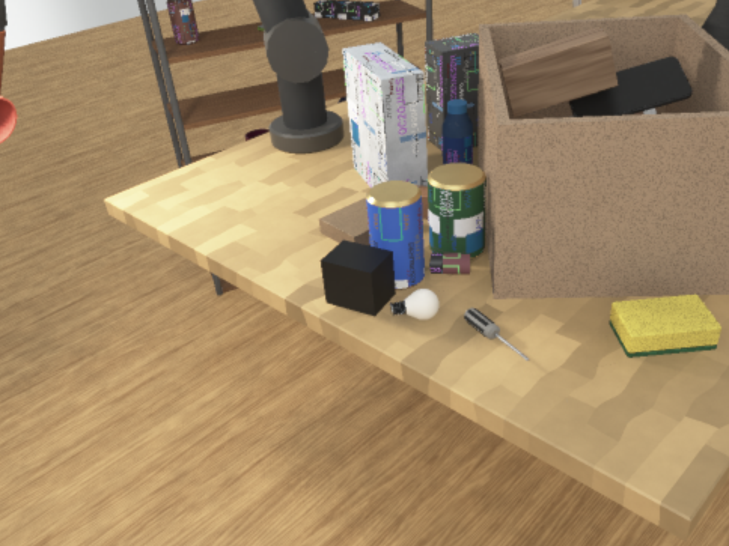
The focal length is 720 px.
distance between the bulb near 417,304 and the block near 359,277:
75 mm
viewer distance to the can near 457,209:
887 mm
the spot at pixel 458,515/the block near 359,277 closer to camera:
the block near 359,277
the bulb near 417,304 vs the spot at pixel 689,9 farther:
the spot at pixel 689,9
